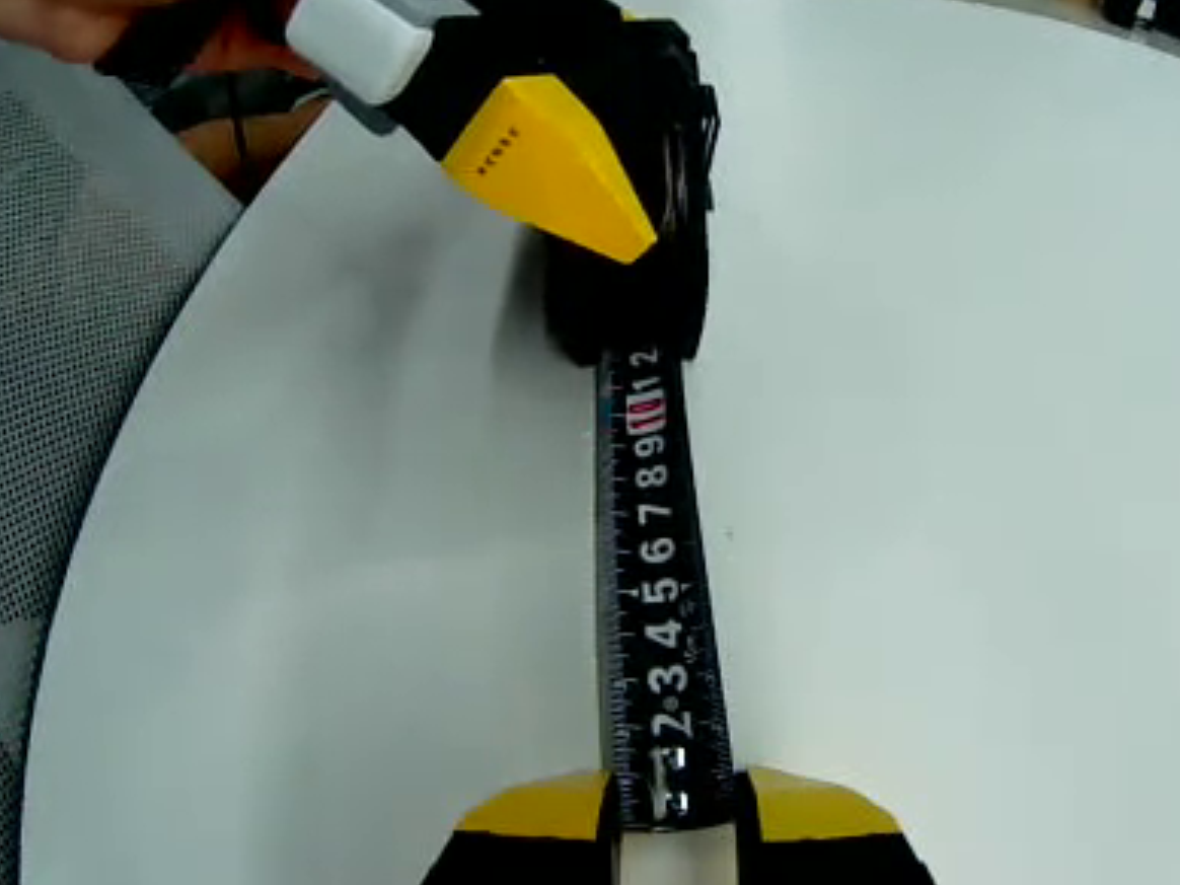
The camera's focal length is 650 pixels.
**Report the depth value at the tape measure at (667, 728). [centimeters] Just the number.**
11.8

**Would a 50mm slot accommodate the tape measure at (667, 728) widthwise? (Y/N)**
Y

